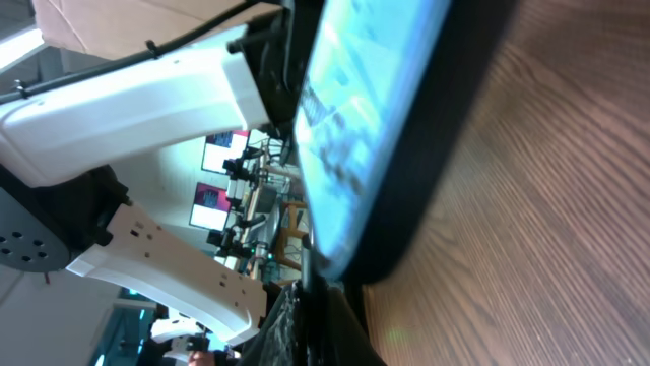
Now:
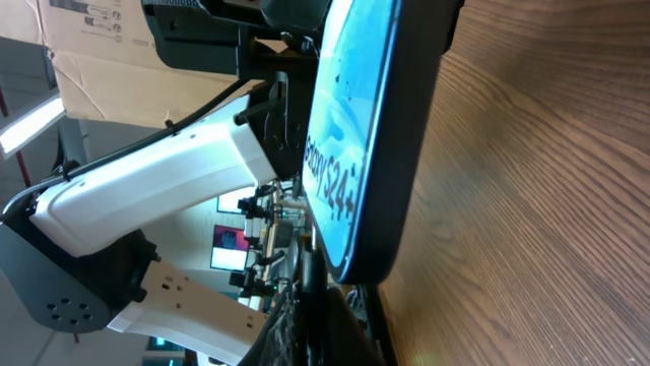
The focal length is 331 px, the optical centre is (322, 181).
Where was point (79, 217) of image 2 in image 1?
[36, 143]
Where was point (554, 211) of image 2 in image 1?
[564, 199]
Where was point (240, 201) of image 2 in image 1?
[225, 161]
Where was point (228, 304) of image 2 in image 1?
[203, 261]
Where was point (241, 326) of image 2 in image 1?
[214, 284]
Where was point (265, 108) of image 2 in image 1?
[265, 37]
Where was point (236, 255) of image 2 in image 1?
[216, 215]
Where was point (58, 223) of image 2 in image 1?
[10, 145]
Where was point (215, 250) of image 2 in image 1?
[196, 208]
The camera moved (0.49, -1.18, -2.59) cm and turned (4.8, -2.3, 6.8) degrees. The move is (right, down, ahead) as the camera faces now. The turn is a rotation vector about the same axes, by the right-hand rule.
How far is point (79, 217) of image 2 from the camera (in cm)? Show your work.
Same point in image 1: (36, 143)
Lens distortion: small
Without the rotation = (36, 143) rotated by (-4.8, 2.3, -6.8) degrees = (58, 204)
Disparity in x = 58 - 79 = -21 px
Pixels from centre = 58 - 322 = -264 px
Depth = (focal length * move right - pixels from centre * move ahead) / disparity = (331 * 0.49 - (-264) * (-2.59)) / (-21) = (162.19 - 683.76) / (-21) = -521.57 / (-21) = 24.8 cm
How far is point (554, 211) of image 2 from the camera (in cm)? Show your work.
Same point in image 1: (564, 199)
Lens distortion: small
Without the rotation = (564, 199) rotated by (-4.8, 2.3, -6.8) degrees = (588, 197)
Disparity in x = 588 - 554 = 34 px
Pixels from centre = 588 - 322 = 266 px
Depth = (focal length * move right - pixels from centre * move ahead) / disparity = (331 * 0.49 - 266 * (-2.59)) / 34 = (162.19 - (-688.94)) / 34 = 851.13 / 34 = 25.0 cm
